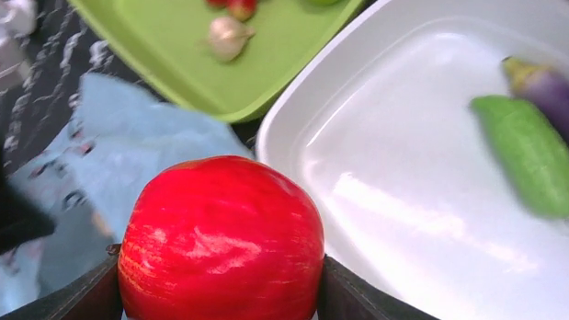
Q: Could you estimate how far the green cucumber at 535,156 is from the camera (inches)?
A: 13.6 in
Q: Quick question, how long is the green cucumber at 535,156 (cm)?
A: 12.1 cm
